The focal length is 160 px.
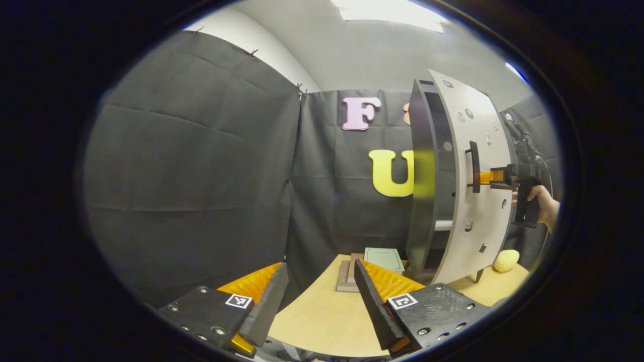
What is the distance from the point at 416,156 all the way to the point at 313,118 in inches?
36.30

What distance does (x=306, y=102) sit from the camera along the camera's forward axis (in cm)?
135.9

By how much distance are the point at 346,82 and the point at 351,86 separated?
17.8cm

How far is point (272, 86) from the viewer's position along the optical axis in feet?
3.400

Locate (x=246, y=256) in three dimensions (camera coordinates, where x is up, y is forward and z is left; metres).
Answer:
(-0.501, 0.788, 0.431)

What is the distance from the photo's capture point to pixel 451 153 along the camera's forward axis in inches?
26.93

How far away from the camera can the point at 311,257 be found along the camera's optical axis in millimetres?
1148

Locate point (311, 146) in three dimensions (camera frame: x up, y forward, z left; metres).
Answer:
(0.318, 1.229, 0.066)

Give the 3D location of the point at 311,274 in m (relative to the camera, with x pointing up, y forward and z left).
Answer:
(-0.891, 1.155, 0.067)

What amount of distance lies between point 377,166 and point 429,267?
0.785 metres

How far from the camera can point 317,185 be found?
45.65 inches

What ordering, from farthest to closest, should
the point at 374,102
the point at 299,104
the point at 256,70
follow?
the point at 299,104, the point at 374,102, the point at 256,70

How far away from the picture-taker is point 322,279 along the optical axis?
67.6cm

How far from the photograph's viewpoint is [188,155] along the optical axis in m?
0.540

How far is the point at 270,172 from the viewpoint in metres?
1.033

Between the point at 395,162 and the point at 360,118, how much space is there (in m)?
0.491

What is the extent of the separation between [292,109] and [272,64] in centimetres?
125.1

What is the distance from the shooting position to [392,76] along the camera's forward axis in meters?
2.219

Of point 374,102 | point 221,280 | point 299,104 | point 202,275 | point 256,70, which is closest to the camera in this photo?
point 202,275

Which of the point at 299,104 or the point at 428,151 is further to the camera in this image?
the point at 299,104

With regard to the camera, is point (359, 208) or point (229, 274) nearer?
point (229, 274)

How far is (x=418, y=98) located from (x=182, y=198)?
1.195 metres

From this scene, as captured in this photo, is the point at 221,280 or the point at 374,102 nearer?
the point at 221,280
